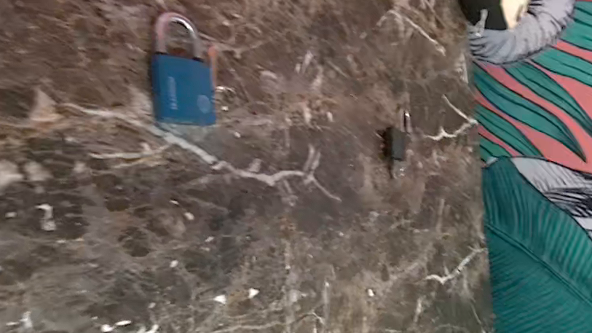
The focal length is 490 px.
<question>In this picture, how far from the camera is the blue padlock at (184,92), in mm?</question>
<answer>Maybe 289 millimeters.</answer>
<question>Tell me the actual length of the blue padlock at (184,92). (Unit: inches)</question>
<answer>My estimate is 2.7 inches.</answer>
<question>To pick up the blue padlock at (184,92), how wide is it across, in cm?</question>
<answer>Somewhere near 3.5 centimeters.</answer>
